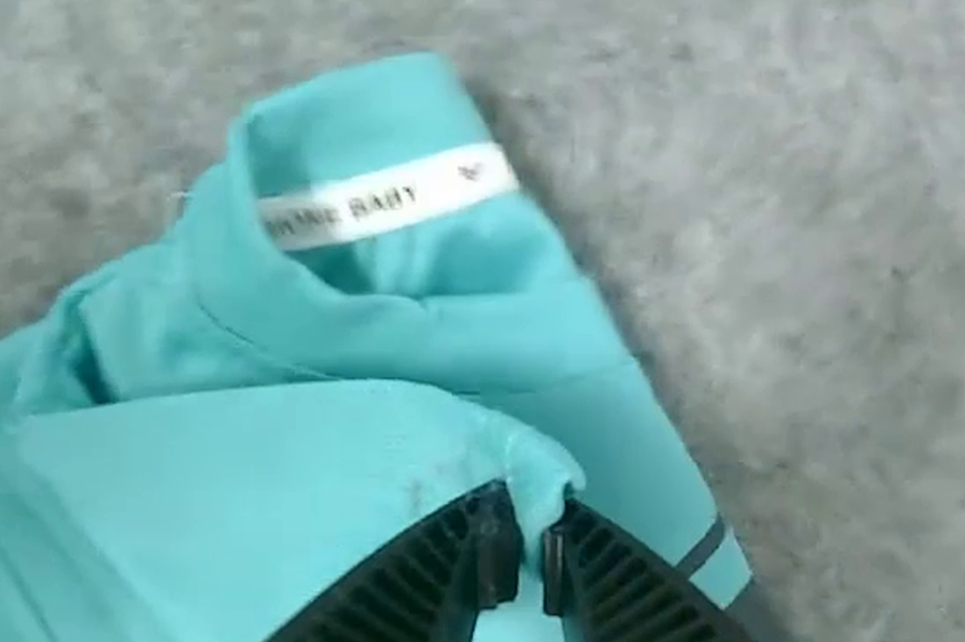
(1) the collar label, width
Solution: 0.012m
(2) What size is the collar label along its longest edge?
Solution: 0.052m
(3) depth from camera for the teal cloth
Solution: 0.154m
